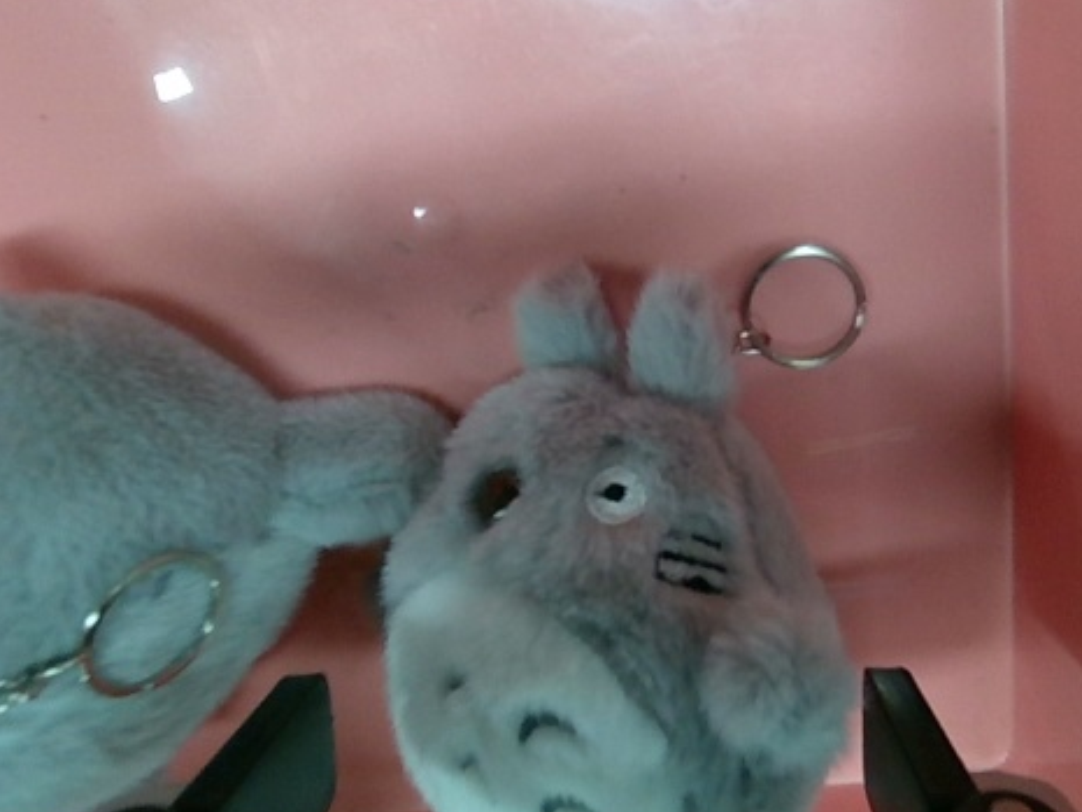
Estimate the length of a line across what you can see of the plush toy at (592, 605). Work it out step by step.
Physical span ≈ 7.5 cm
Endpoints: (389, 679), (796, 532)
Apparent span = √((796 - 389)² + (679 - 532)²) = 433 px
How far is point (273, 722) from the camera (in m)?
0.131
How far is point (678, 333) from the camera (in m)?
0.166
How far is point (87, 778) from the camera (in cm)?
14.2
